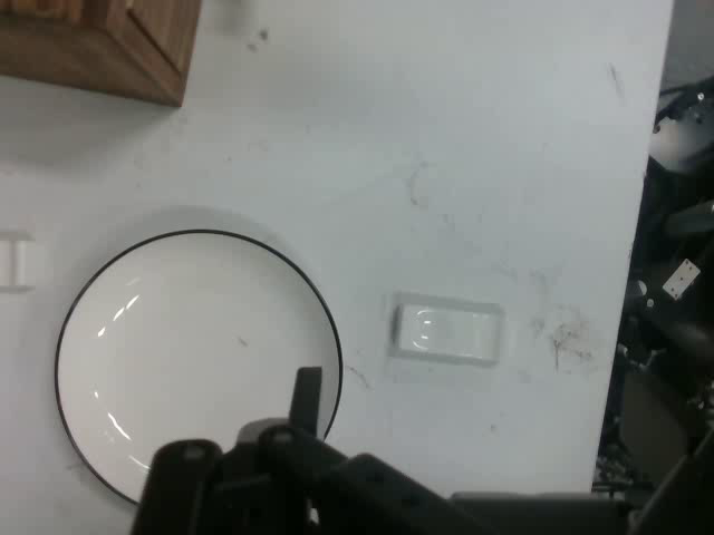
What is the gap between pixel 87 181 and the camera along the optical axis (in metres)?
0.467

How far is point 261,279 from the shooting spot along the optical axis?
45.4cm

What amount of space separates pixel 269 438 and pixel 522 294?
36.4 centimetres

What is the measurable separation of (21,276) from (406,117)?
28.0 centimetres

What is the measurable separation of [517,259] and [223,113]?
228 millimetres

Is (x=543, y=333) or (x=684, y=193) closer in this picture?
(x=543, y=333)

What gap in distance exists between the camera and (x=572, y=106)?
1.552 feet

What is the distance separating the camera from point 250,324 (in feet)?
1.514

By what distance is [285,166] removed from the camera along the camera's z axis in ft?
1.540

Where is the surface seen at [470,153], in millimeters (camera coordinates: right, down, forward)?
(78, -79, 471)

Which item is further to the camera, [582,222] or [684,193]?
[684,193]

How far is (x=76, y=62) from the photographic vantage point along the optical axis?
39.6 cm

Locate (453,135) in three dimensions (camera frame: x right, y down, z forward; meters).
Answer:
(0.067, -0.092, 0.471)

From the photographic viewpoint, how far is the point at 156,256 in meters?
0.446

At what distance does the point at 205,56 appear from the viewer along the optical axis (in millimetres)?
471

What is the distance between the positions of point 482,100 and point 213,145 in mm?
190

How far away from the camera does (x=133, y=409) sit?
0.455 metres

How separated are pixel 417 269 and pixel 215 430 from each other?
17.7cm

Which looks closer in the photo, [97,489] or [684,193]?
[97,489]

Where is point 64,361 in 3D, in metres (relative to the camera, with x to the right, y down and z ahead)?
(-0.189, 0.061, 0.439)

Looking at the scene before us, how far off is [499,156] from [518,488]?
23.0 centimetres
